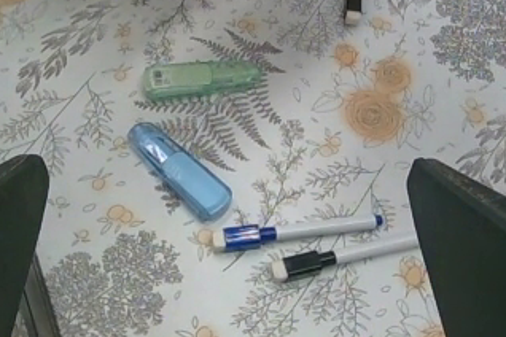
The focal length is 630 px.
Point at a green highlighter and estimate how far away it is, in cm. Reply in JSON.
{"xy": [198, 78], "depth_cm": 45.2}
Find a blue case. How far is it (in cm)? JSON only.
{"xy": [201, 189], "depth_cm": 40.2}
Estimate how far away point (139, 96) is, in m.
0.456
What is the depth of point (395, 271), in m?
0.395
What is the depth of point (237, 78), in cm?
45.9
